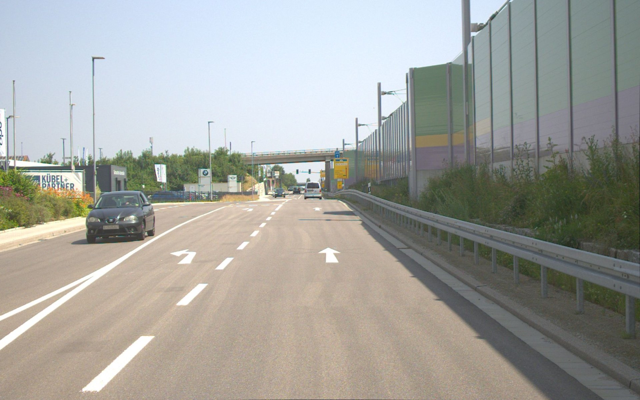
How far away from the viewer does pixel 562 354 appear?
414 inches

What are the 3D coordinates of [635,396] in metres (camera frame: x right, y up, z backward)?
(2.34, -1.47, -8.40)

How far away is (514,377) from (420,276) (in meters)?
9.70

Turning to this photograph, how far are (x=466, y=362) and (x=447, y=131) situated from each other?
4035 cm

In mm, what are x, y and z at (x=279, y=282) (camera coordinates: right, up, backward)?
(-603, -1346, -17952)

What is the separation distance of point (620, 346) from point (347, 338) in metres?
2.67

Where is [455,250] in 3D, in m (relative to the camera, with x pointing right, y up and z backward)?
(2.99, -1.19, -24.93)

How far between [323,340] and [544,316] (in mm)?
2938

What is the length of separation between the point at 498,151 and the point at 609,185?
15017mm

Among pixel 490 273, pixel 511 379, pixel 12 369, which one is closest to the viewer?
pixel 511 379

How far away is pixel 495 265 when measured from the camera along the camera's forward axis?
67.8 ft

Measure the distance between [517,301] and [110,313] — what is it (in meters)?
5.15

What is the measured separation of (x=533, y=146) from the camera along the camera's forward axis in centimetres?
2933

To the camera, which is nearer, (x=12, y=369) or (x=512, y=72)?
(x=12, y=369)

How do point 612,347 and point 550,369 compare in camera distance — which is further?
point 612,347

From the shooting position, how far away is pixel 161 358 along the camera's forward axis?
33.3 feet

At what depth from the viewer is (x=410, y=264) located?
70.7ft

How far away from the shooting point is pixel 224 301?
15029 mm

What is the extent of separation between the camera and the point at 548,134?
96.5 feet

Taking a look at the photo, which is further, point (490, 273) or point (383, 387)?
point (490, 273)

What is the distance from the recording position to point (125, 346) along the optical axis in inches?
427

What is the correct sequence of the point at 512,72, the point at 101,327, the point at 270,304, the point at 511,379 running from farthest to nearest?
the point at 512,72 > the point at 270,304 > the point at 101,327 > the point at 511,379

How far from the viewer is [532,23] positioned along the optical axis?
31.5 meters
